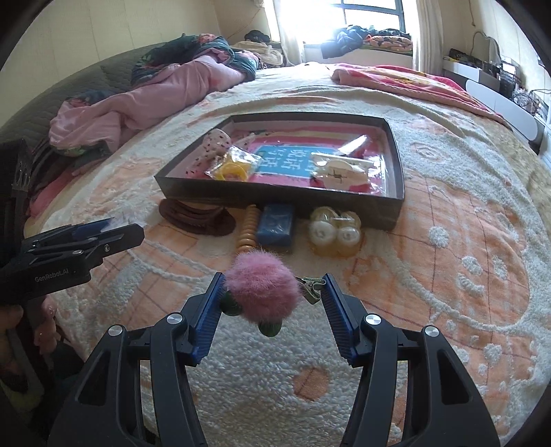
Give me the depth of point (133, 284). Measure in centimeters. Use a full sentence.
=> From the viewpoint of this photo, point (133, 284) is 17.4 centimeters away.
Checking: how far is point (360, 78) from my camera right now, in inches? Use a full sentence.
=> From the lens, point (360, 78) is about 21.7 inches away.
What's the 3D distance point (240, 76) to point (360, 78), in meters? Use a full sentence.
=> Measured point to point, point (240, 76) and point (360, 78) are 0.727 meters apart.
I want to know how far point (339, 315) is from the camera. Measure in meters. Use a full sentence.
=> Relative to the camera, point (339, 315) sits at a depth of 0.081 meters.
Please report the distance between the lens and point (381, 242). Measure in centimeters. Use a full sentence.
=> The z-distance from the camera to point (381, 242) is 17.4 centimeters.
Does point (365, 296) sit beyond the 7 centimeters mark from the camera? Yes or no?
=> Yes.
